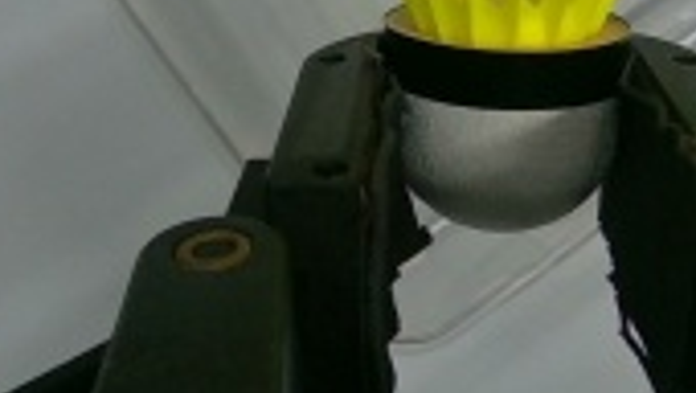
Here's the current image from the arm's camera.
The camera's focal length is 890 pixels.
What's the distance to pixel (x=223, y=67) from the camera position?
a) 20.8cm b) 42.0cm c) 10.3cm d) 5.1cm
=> a)
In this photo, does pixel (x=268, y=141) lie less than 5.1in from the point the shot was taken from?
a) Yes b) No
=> b)
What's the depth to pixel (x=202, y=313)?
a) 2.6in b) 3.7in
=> a)
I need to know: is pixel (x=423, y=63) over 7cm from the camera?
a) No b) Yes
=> b)
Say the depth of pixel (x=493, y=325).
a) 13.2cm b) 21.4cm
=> b)
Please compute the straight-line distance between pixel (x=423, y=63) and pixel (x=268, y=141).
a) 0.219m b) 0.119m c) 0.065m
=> b)
